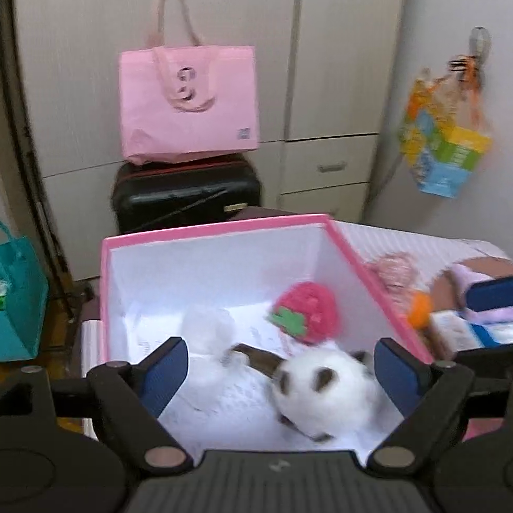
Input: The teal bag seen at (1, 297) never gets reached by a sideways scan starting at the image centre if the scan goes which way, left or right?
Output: right
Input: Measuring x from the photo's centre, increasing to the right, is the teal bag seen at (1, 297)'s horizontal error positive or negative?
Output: negative
